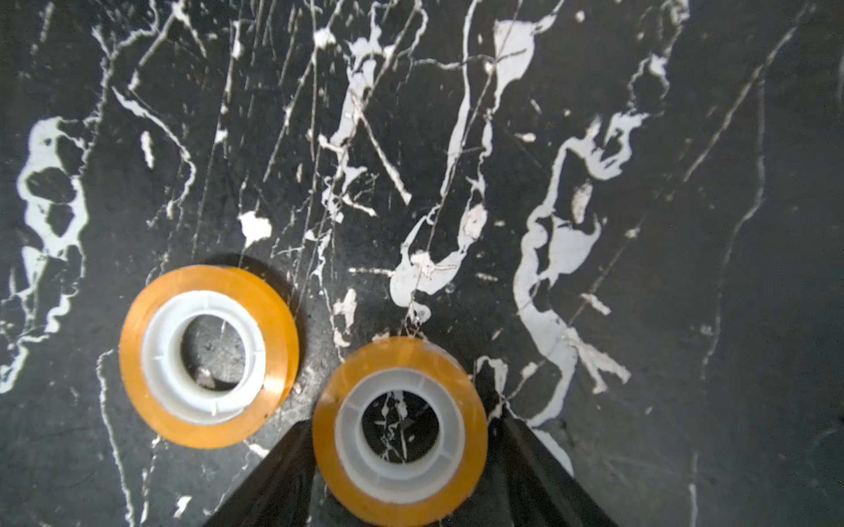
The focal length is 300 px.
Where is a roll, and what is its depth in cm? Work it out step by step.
Location: (198, 418)
Edges: (209, 265), (209, 448)
Size in pixels = 448 - 265 = 183 px
Physical size ≈ 5.4 cm
Distance = focal length × physical size / size in pixels = 300 × 5.4 / 183 = 8.9 cm
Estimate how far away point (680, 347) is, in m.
0.10
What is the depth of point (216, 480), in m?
0.10
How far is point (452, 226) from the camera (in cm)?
9.6
